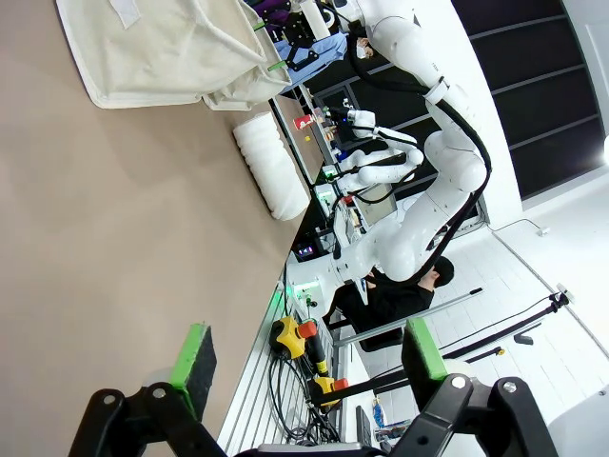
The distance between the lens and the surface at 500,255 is 3.525 m.
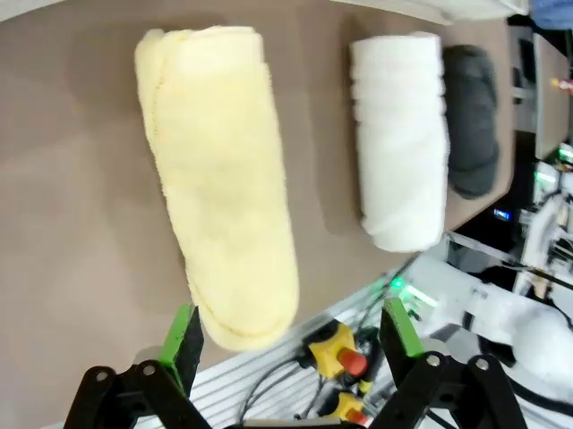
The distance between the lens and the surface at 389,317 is 0.123 m.
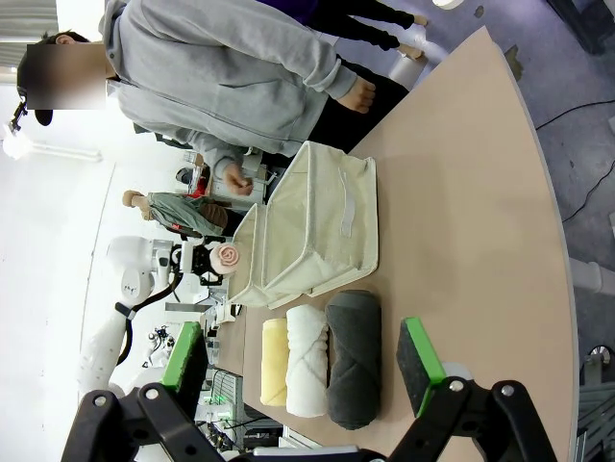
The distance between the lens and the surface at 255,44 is 0.595 m.
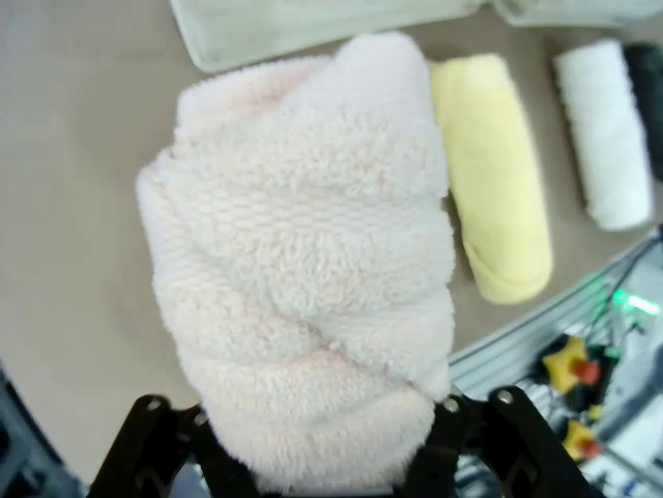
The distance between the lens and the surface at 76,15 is 0.232 m.
